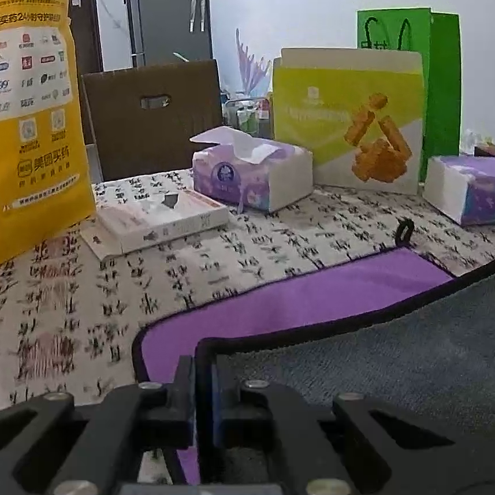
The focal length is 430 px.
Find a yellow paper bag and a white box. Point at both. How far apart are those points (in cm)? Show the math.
Yellow paper bag: pixel (5, 141), depth ≈ 39.7 cm
White box: pixel (127, 227), depth ≈ 45.2 cm
Offset in the image plane ≈ 14.9 cm
Depth offset = 45.2 - 39.7 = 5.5 cm
Straight-line distance = √(offset in the image plane² + depth offset²) = √(14.9² + 5.5²) = 15.9 cm
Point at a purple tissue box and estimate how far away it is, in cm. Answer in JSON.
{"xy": [471, 188], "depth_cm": 42.1}
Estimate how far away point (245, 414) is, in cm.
9.1
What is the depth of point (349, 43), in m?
1.34
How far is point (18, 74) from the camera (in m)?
0.38
